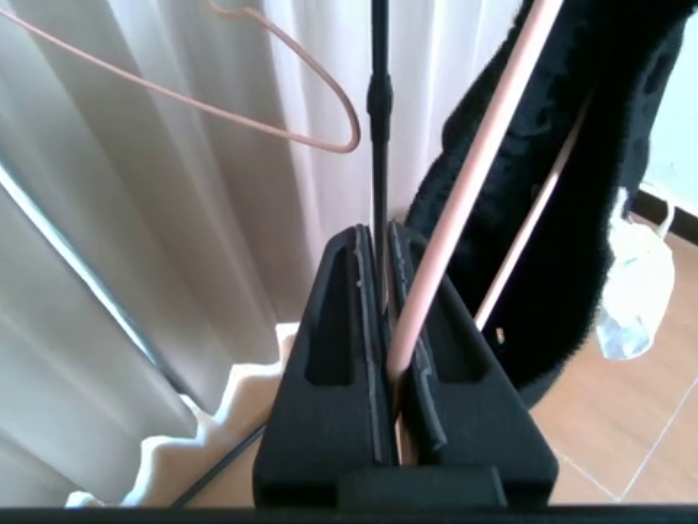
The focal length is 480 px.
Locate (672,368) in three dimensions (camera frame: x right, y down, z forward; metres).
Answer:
(0.845, 0.279, 1.229)

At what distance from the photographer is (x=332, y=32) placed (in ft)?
2.46

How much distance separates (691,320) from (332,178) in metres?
1.09

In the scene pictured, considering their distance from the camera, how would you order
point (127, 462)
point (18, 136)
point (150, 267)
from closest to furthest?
point (18, 136)
point (150, 267)
point (127, 462)

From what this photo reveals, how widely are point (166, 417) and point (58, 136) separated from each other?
68.8 centimetres

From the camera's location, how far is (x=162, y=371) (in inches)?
37.52

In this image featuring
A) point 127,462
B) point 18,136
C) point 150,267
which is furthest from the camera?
point 127,462

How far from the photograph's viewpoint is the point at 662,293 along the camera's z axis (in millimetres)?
1022

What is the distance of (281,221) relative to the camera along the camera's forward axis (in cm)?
95.6

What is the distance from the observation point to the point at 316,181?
37.45 inches

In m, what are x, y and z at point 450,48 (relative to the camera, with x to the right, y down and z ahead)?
(0.207, -0.434, 0.961)

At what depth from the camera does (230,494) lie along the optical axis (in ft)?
3.50

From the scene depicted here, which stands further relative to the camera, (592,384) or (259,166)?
(592,384)

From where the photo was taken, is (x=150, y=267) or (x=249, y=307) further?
(x=249, y=307)

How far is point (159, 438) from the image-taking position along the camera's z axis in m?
1.11

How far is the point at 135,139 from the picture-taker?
63.9 centimetres

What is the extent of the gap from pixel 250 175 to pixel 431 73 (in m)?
0.44

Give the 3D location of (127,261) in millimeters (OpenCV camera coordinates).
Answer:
(-348, -1, 736)

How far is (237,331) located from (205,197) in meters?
0.40

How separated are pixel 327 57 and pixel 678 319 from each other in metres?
1.21

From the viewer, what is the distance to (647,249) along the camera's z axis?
1025 mm

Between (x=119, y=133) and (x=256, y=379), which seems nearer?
(x=119, y=133)

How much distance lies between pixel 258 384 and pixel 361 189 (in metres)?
0.58
